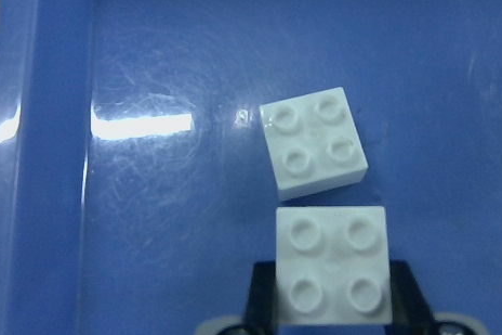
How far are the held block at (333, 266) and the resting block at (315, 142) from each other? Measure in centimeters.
4.8 centimeters
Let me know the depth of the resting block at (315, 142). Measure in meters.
0.179 meters
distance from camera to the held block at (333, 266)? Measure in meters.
0.146 meters
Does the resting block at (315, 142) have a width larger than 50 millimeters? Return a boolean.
false
